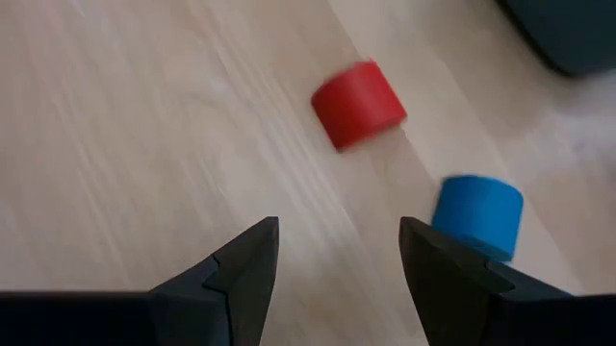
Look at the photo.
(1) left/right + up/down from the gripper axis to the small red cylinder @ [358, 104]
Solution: right 1.1 cm, up 3.7 cm
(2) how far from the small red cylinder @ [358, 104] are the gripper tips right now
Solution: 5.6 cm
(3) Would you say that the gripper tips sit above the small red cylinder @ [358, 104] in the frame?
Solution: no
